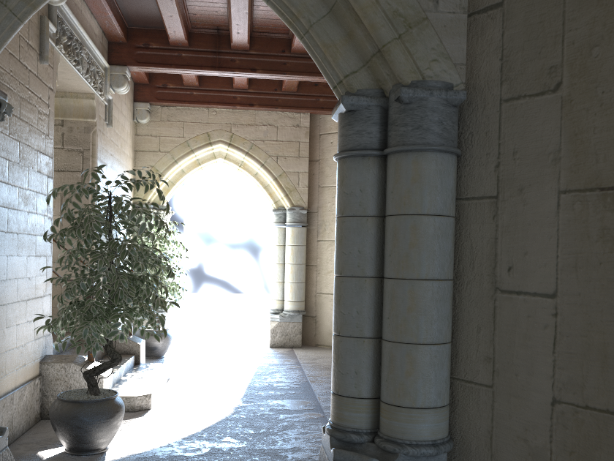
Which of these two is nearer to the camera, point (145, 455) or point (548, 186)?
point (548, 186)

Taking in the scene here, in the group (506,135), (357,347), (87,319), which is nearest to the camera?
(506,135)

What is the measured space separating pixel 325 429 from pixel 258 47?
4800mm

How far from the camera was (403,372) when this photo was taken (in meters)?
2.31

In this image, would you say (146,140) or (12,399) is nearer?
(12,399)

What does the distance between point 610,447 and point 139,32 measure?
5.79 m

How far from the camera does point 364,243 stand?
97.0 inches

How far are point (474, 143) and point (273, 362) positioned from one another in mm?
4885

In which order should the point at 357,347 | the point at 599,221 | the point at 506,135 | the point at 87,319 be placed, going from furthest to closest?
the point at 87,319 > the point at 357,347 > the point at 506,135 > the point at 599,221

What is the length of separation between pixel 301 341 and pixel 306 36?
591 cm

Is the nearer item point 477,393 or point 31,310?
point 477,393

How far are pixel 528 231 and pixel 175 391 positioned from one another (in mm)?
3813

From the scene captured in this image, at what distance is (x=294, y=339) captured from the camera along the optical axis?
805cm

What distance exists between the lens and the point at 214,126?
8.09 metres

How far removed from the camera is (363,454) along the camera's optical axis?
2.31 meters

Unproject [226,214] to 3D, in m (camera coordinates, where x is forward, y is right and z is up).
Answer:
(9.91, -1.22, 0.25)

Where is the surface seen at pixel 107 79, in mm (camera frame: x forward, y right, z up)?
(6221, -1865, 1408)

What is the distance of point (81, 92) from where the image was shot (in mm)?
5851

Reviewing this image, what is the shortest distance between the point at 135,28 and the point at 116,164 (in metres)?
1.37

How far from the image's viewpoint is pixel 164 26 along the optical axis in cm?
640

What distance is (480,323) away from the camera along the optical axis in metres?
2.34

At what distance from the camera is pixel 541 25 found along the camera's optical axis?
2207 mm

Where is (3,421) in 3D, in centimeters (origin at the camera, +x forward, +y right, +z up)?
(359, -170, -107)
